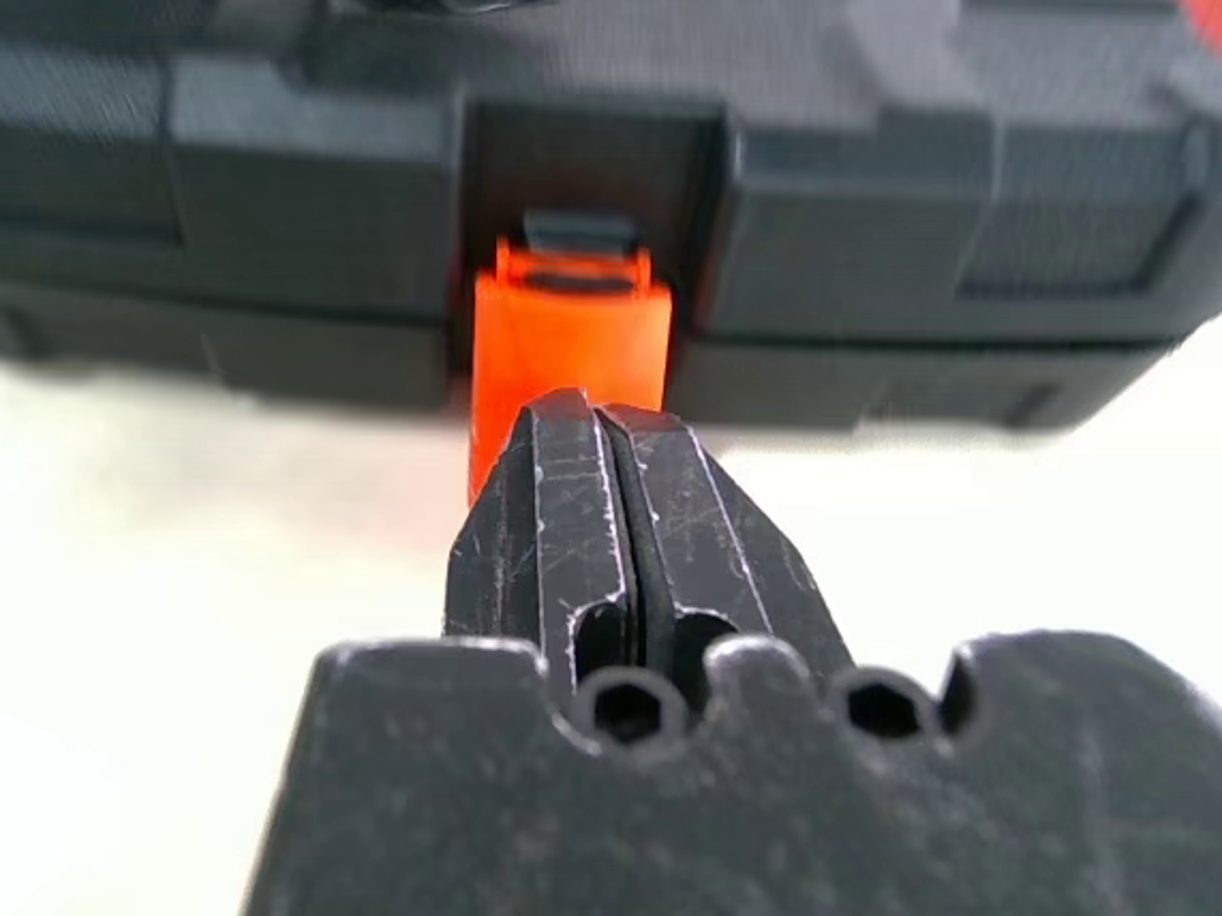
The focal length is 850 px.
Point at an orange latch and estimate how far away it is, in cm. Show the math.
Pixel: (570, 362)
Edge pixels: (473, 371), (661, 377)
Size in pixels = sqrt((661 - 473)^2 + (377 - 371)^2) = 188 px
Physical size: about 2.5 cm
Distance = focal length * physical size / size in pixels = 850 * 2.5 / 188 = 11.3 cm
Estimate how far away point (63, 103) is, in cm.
11.4
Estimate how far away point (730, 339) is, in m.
0.136
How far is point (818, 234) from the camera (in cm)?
12.1
